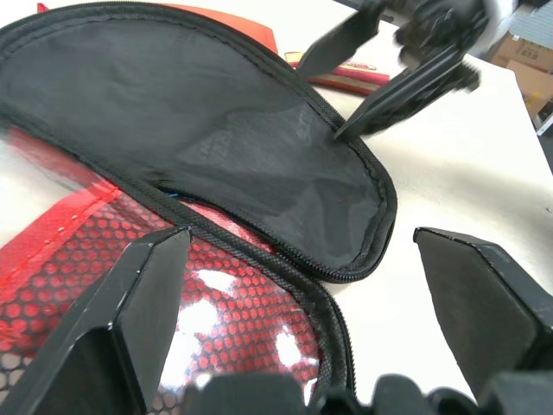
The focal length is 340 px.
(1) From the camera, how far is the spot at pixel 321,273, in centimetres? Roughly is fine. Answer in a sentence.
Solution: Seen from the camera, the spot at pixel 321,273 lies at a depth of 17 cm.
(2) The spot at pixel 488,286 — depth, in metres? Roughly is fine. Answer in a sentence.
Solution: The range from the camera to the spot at pixel 488,286 is 0.07 m.
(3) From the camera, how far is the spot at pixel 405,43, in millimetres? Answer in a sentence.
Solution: In camera coordinates, the spot at pixel 405,43 has a depth of 215 mm.
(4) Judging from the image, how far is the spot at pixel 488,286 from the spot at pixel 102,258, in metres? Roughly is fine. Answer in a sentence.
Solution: Measured point to point, the spot at pixel 488,286 and the spot at pixel 102,258 are 0.12 m apart.
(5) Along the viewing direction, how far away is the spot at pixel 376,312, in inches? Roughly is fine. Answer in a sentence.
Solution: The spot at pixel 376,312 sits 7 in from the camera.
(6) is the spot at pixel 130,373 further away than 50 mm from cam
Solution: yes
